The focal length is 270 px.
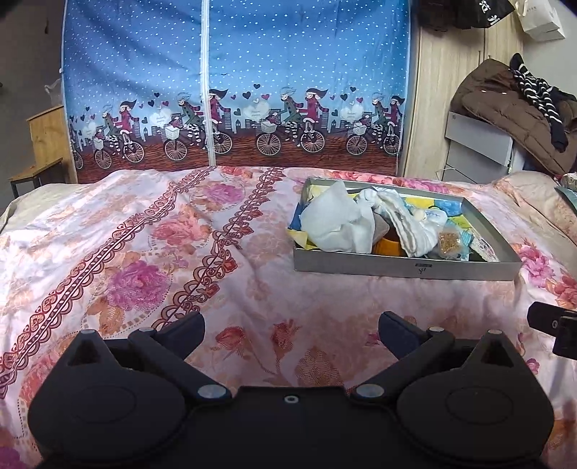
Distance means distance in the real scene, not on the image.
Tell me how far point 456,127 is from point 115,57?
4.892ft

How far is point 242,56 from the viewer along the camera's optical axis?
2.653 ft

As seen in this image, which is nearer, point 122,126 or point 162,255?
point 162,255

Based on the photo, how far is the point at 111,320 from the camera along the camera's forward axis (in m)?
0.244

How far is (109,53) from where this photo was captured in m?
0.691

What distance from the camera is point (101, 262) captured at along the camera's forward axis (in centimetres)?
32.3

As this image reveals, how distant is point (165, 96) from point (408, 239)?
1016 millimetres

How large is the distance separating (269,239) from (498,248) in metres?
0.399

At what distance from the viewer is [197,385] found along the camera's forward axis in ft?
0.204

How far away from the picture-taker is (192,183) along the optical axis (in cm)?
56.7

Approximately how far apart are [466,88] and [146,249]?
1.314 meters

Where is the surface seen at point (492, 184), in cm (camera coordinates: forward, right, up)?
(69.0, 65.9, 21.2)

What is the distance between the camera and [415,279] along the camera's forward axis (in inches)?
13.09

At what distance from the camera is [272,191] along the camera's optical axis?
1.779 ft

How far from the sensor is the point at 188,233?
1.305ft

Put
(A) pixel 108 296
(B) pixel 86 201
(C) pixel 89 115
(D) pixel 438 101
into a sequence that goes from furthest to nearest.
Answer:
(D) pixel 438 101
(C) pixel 89 115
(B) pixel 86 201
(A) pixel 108 296

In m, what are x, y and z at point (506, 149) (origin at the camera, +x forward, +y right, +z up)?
(0.680, 0.757, 0.350)

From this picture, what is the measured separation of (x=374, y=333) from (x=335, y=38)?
3.478 feet

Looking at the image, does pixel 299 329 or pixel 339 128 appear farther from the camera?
pixel 339 128

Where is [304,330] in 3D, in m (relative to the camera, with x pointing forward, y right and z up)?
(0.268, 0.013, -0.084)

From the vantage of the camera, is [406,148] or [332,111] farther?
[406,148]

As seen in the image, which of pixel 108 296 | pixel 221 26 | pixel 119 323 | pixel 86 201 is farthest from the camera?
pixel 221 26

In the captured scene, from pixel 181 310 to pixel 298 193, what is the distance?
345 mm
